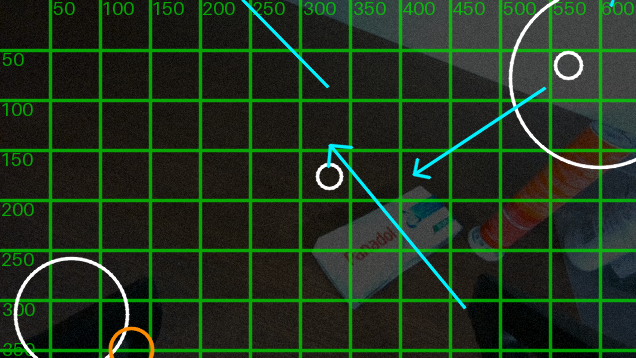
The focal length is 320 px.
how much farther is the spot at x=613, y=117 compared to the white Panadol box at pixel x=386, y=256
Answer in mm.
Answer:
308
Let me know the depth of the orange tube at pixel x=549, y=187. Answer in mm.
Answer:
227
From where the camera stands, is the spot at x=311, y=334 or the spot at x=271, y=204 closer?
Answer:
spot at x=311, y=334
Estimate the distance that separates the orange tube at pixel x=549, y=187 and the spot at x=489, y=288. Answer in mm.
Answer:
185
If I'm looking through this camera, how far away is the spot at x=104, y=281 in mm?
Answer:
204
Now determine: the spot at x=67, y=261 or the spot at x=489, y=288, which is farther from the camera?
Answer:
spot at x=67, y=261
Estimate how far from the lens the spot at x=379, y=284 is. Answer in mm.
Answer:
223
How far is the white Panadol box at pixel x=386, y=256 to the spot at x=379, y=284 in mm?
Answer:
21
